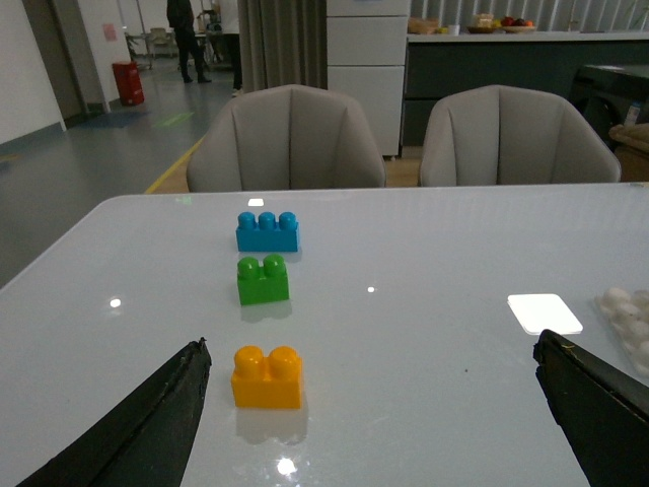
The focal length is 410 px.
(1) Length of the straight line joining the flat white rectangle at pixel (545, 314) and point (480, 383)?
Solution: 15.6 centimetres
(2) Length of the straight line joining point (210, 264) and point (624, 198)?
Solution: 83.2 centimetres
(3) Length of the straight line joining point (223, 371) and point (404, 197)?
Solution: 55.3 centimetres
(4) Length of the straight line joining point (601, 184) and point (377, 282)?
Solution: 66.1 centimetres
(5) For this image, determine the depth of point (210, 264).
Solution: 61.9 centimetres
(6) which is nearer, point (377, 282) or point (480, 383)
Solution: point (480, 383)
